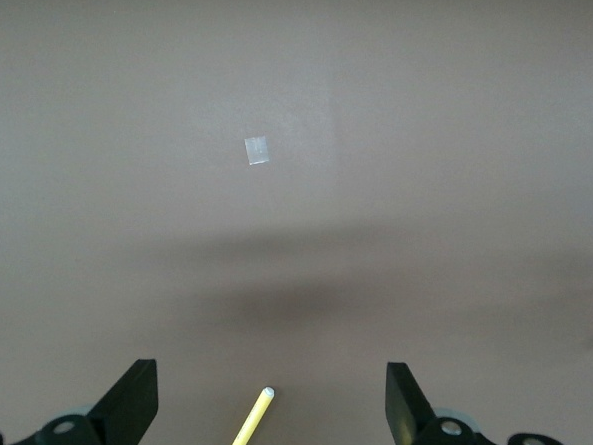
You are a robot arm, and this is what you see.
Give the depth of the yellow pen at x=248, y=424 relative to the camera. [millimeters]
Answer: About 484 mm.
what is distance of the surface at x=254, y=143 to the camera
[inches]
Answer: About 17.8 in.
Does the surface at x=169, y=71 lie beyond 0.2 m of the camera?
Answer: Yes.
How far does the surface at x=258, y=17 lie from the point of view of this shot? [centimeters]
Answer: About 43.3 cm.
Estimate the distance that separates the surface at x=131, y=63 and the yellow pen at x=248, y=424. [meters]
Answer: About 0.454 m.
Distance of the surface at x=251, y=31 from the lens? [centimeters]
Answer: About 43.5 cm.
